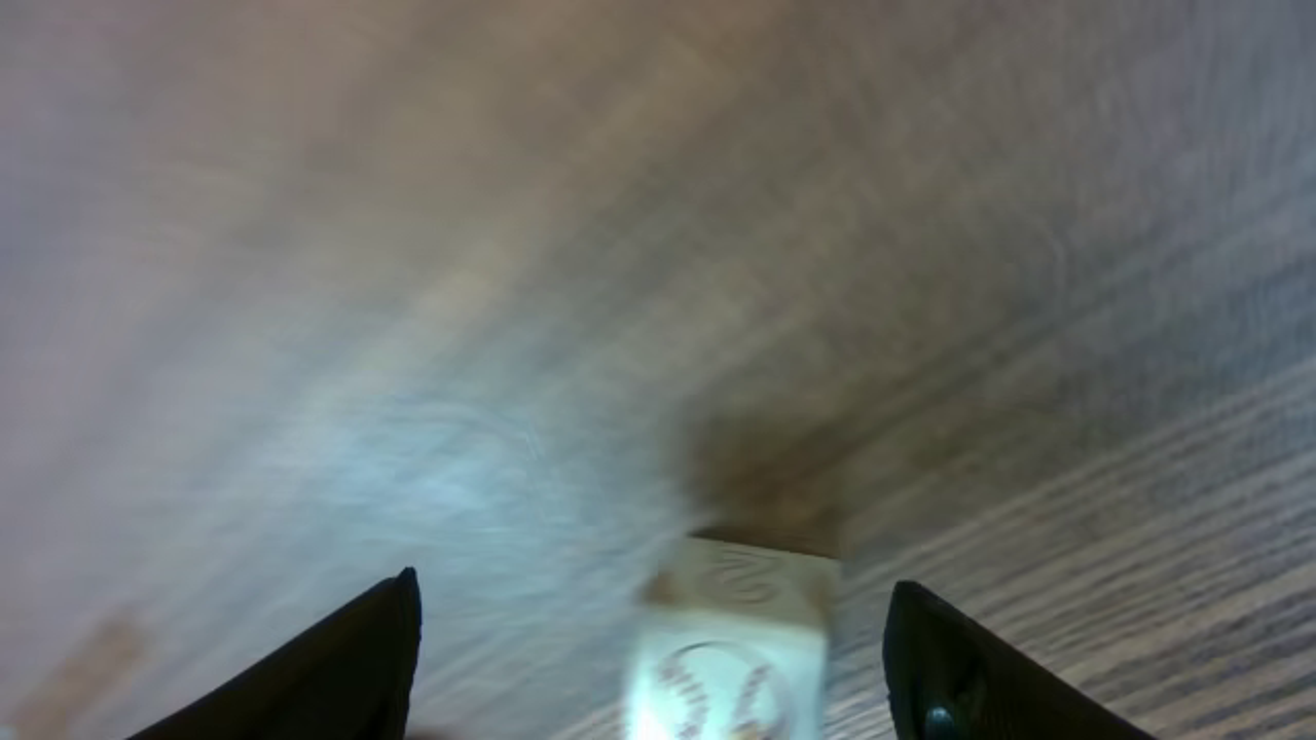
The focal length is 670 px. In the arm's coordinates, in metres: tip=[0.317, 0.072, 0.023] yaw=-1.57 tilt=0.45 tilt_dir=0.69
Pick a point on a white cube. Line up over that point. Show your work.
White cube: at (728, 667)
Going straight down, the gripper lands at: (673, 580)
Gap right in the picture ~ 0.010 m
Gap up in the picture ~ -0.010 m
Picture right, in the arm's axes = (cos(yaw), sin(yaw)) = (cos(-1.57), sin(-1.57)) = (0.001, -1.000)
Picture up, in the arm's axes = (-sin(yaw), cos(yaw)) = (1.000, 0.001)
Move = gap right * picture right + gap up * picture up = 0.010 * (0.001, -1.000) + (-0.010) * (1.000, 0.001) = (-0.010, -0.010) m
Goal = tip + move = (0.317, 0.072) + (-0.010, -0.010) = (0.307, 0.062) m
Length of the move = sqrt((-0.010)**2 + (-0.010)**2) = 0.014 m
Lined up before moving (within 0.02 m)? 0.014 < 0.02, so yes
